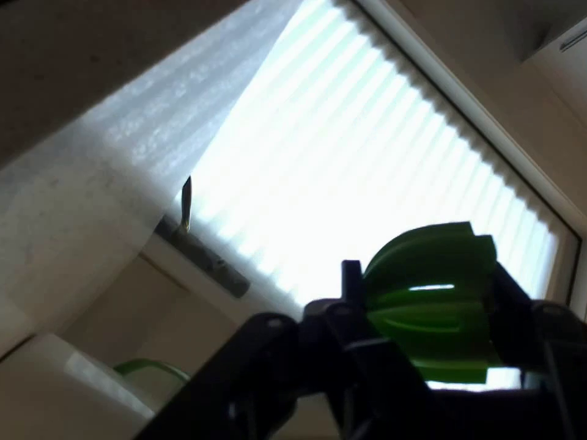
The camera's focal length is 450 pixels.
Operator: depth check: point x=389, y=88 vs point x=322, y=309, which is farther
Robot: Point x=389, y=88
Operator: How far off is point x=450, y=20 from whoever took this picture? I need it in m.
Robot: 0.924m
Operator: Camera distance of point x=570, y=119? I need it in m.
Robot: 0.993m
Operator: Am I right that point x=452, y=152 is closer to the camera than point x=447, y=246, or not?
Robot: No
